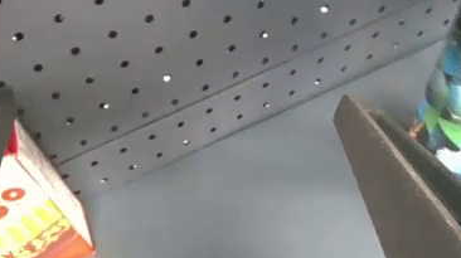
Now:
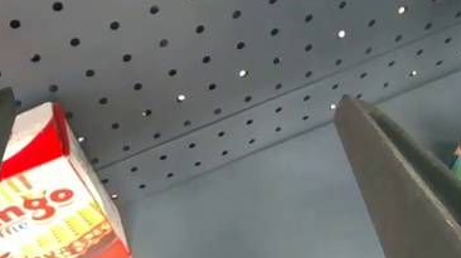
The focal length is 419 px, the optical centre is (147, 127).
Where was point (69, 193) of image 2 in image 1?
[21, 191]
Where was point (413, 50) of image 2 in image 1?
[369, 34]
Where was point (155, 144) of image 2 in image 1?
[113, 137]
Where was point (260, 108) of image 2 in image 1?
[218, 97]
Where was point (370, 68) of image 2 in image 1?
[327, 53]
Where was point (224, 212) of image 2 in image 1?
[187, 202]
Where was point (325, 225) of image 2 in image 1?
[285, 211]
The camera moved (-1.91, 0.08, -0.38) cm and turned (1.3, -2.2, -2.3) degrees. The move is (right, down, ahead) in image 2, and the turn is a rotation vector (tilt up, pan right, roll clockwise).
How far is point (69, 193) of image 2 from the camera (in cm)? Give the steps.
Same point in image 1: (21, 191)
Lens distortion: small
With the camera's turn undone = (21, 191) rotated by (-1.3, 2.2, 2.3) degrees = (35, 195)
Shift in x = 35 - 69 = -34 px
Pixels from centre = 35 - 147 = -112 px
Depth = (focal length * move right - pixels from centre * move ahead) / shift = (419 * (-1.91) - (-112) * (-0.38)) / (-34) = (-800.29 - 42.56) / (-34) = -842.85 / (-34) = 24.8 cm
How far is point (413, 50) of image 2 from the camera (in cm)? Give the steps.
Same point in image 1: (369, 34)
Lens distortion: small
With the camera's turn undone = (369, 34) rotated by (-1.3, 2.2, 2.3) degrees = (392, 51)
Shift in x = 392 - 413 = -21 px
Pixels from centre = 392 - 147 = 245 px
Depth = (focal length * move right - pixels from centre * move ahead) / shift = (419 * (-1.91) - 245 * (-0.38)) / (-21) = (-800.29 - (-93.1)) / (-21) = -707.19 / (-21) = 33.7 cm
